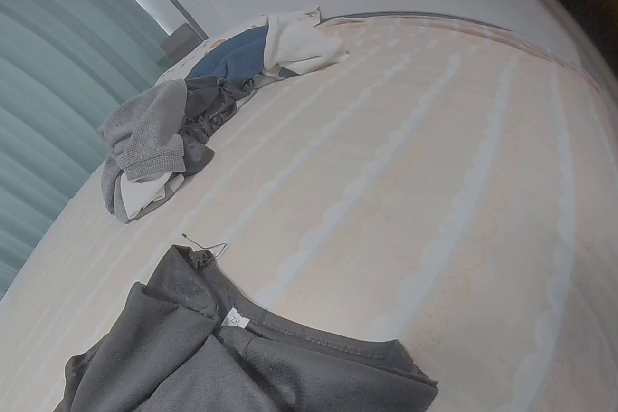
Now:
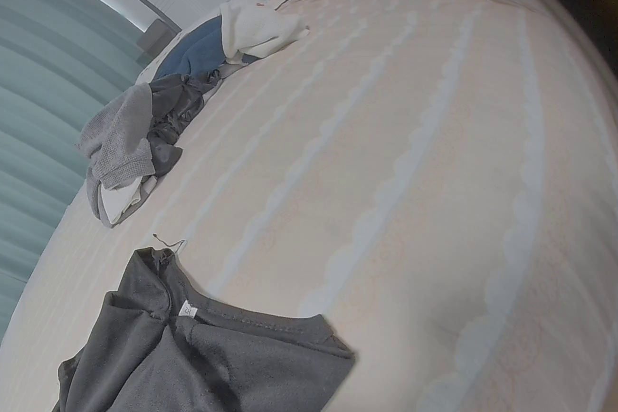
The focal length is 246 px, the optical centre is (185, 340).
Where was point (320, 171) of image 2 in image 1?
[381, 195]
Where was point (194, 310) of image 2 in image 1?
[244, 321]
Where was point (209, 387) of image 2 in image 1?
[280, 411]
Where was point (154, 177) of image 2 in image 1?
[182, 176]
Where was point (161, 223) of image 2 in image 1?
[192, 223]
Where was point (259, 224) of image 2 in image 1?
[317, 237]
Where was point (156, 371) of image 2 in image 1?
[203, 387]
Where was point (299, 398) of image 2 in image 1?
out of view
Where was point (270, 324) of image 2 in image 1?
[340, 345]
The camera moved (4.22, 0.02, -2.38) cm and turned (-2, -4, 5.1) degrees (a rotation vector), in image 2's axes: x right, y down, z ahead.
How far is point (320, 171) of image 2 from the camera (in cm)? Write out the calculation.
Same point in image 1: (381, 195)
Lens distortion: too large to triangulate
Depth by eye ≈ 14.1 cm
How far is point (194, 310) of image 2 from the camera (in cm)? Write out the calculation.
Same point in image 1: (244, 321)
Lens distortion: small
With the camera's turn undone = (244, 321) rotated by (2, 4, -5.1) degrees = (260, 306)
Shift in x = 260 - 194 = 66 px
Pixels from centre = 260 - 185 = 75 px
Depth = (focal length * move right - pixels from centre * move ahead) / shift = (246 * 4.22 - 75 * (-2.38)) / 66 = (1038.12 - (-178.5)) / 66 = 1216.62 / 66 = 18.4 cm
